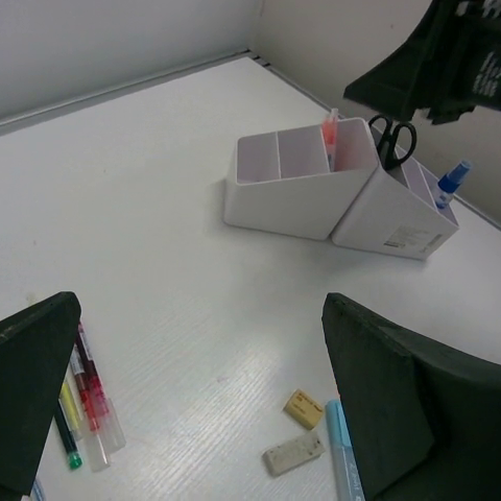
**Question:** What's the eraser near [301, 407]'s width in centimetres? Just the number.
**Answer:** 3.3

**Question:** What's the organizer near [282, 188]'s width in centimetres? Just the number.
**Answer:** 16.9

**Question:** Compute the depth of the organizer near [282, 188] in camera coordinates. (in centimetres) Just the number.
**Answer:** 46.7

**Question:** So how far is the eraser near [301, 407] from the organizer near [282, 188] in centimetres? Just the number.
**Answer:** 23.5

